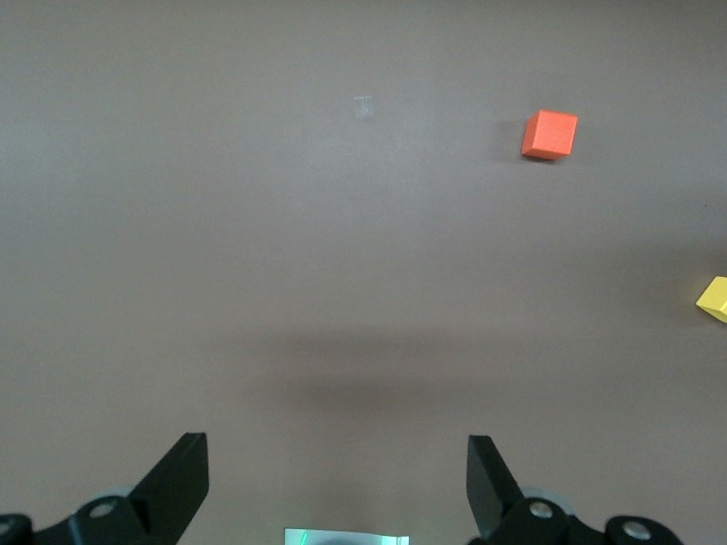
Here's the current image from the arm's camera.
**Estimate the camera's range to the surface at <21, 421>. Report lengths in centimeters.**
68.5 cm

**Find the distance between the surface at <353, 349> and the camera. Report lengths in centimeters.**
64.9 cm

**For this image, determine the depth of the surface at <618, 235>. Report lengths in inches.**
24.1 in

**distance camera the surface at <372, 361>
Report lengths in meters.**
0.651 m

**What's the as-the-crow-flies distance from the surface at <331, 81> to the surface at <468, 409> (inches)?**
20.1 in

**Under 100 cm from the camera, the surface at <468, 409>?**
yes

